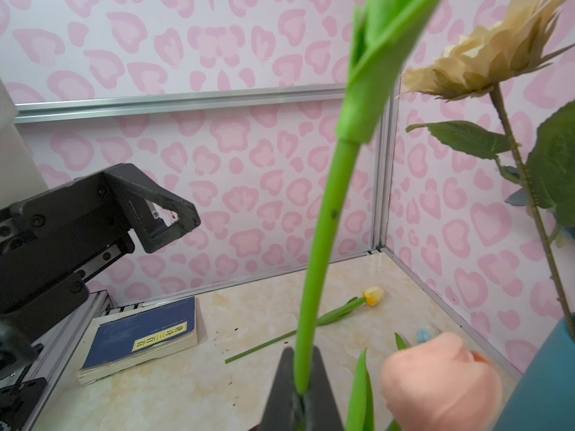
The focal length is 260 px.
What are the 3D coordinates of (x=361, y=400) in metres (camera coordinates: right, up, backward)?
(0.039, -0.091, -0.138)

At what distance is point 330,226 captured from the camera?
2.11 inches

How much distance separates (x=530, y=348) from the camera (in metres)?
0.393

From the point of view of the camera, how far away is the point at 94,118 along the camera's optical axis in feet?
1.746

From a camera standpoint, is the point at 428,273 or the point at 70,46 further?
the point at 428,273

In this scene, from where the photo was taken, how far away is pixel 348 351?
1.499 ft

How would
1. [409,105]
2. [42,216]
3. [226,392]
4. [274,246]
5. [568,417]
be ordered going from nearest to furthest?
[42,216]
[568,417]
[226,392]
[409,105]
[274,246]

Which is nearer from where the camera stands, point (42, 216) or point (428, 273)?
point (42, 216)

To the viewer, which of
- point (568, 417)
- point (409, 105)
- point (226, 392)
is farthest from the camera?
point (409, 105)

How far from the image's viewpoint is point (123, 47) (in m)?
0.503

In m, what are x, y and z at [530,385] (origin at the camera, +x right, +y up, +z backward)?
(0.223, -0.146, -0.233)

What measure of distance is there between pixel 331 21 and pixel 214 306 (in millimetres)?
626

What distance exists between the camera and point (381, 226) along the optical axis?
74.1 centimetres

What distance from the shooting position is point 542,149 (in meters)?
0.175

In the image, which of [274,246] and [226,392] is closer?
[226,392]

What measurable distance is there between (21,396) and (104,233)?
443 millimetres

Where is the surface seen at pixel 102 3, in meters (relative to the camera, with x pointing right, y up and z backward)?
(-0.324, 0.350, -0.474)

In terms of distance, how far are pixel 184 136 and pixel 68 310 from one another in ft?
1.533

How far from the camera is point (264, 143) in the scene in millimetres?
620

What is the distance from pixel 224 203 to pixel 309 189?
0.219m

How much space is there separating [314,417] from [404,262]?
0.691m

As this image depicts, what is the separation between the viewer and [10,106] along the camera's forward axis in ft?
0.479

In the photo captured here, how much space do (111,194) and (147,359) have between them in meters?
0.391
